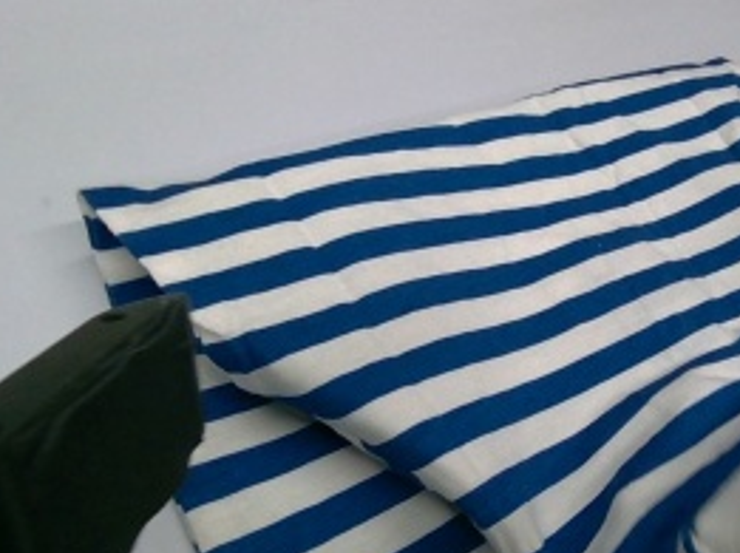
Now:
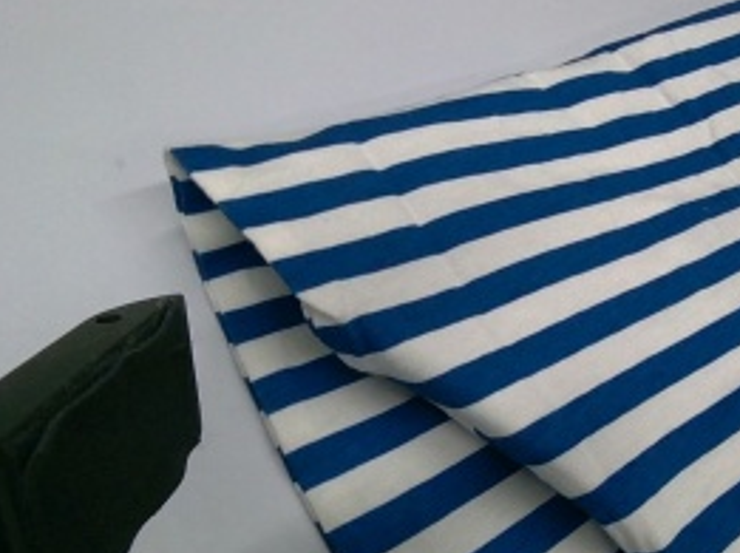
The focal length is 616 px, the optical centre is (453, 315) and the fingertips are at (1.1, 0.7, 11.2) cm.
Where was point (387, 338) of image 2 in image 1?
[272, 352]
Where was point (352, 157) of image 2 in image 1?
[254, 189]
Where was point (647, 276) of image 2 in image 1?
[531, 309]
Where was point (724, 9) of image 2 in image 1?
[636, 74]
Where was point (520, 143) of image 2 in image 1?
[425, 174]
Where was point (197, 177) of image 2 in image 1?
[101, 213]
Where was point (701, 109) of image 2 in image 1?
[608, 154]
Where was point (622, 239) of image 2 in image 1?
[512, 273]
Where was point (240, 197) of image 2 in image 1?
[139, 229]
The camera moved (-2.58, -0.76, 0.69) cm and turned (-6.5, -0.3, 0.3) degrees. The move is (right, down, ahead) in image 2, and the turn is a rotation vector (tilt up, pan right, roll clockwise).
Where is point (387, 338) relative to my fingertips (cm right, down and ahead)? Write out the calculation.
Match in image 1: (272, 352)
Lens distortion: small
With the camera's turn undone = (272, 352) rotated by (6.5, 0.3, -0.3) degrees = (276, 283)
Disparity in x = 276 - 387 = -111 px
Pixels from centre = 276 - 453 = -177 px
Depth = (focal length · move right - pixels from centre · move ahead) / disparity = (616 · (-2.58) - (-177) · 0.69) / (-111) = (-1589.28 - (-122.13)) / (-111) = -1467.15 / (-111) = 13.2 cm
Right of the camera = (x - centre x) · depth / focal length = (387 - 453) · 13.2 / 616 = -1.4 cm
Down from the camera = (y - centre y) · depth / focal length = (338 - 315) · 13.2 / 616 = 0.5 cm
Offset = (right, down, depth) - fingertips = (-1.4, 0.5, 13.2) - (1.1, 0.7, 11.2) = (-2.5, -0.2, 2.0) cm
Between the fingers? no
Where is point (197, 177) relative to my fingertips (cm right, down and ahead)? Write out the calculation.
Match in image 1: (101, 213)
Lens distortion: small
With the camera's turn undone = (101, 213) rotated by (6.5, 0.3, -0.3) degrees = (96, 142)
Disparity in x = 96 - 197 = -101 px
Pixels from centre = 96 - 453 = -357 px
Depth = (focal length · move right - pixels from centre · move ahead) / disparity = (616 · (-2.58) - (-357) · 0.69) / (-101) = (-1589.28 - (-246.33)) / (-101) = -1342.95 / (-101) = 13.3 cm
Right of the camera = (x - centre x) · depth / focal length = (197 - 453) · 13.3 / 616 = -5.5 cm
Down from the camera = (y - centre y) · depth / focal length = (177 - 315) · 13.3 / 616 = -3.0 cm
Offset = (right, down, depth) - fingertips = (-5.5, -3.0, 13.3) - (1.1, 0.7, 11.2) = (-6.6, -3.7, 2.1) cm
Between the fingers? no
